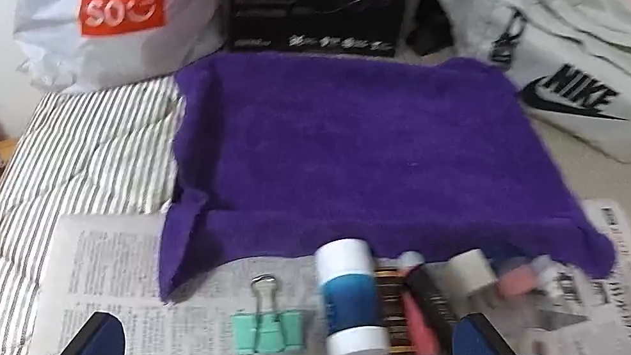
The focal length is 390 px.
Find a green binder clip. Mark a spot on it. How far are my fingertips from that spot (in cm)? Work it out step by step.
Where the fingertips would meet: pixel (289, 306), depth: about 13.1 cm
Green binder clip: pixel (265, 332), depth: about 23.2 cm
Ahead = object depth - fingertip depth = 23.2 - 13.1 = 10.1 cm
Right of the fingertips: about -1.5 cm
Down from the fingertips: about 4.4 cm
Total distance = sqrt(ahead^2 + right^2 + down^2) = sqrt(10.1^2 + (-1.5)^2 + 4.4^2) = 11.1 cm
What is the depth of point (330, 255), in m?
0.25
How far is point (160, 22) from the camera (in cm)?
33.9
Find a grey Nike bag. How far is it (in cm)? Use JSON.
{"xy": [592, 64], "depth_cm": 32.6}
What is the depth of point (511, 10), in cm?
34.1
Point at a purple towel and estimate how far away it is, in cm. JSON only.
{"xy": [297, 153], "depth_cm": 34.0}
